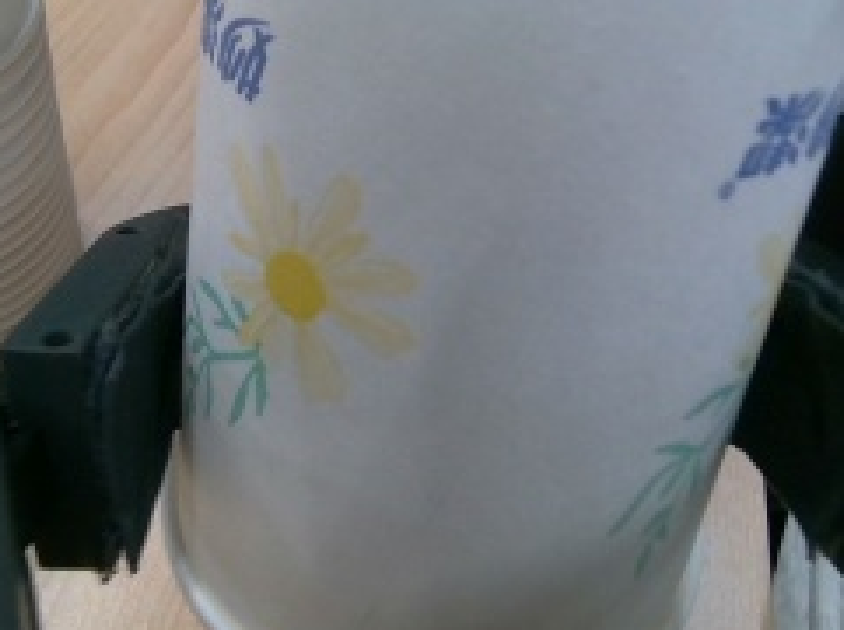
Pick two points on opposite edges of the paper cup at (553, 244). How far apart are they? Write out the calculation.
Physical span ≈ 5.5 cm
Edges: (192, 217), (786, 262)
Span in the image = √((786 - 192)² + (262 - 217)²) = 596 px
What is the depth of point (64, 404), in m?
0.07
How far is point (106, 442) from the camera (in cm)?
7.2
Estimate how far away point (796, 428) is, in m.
0.08
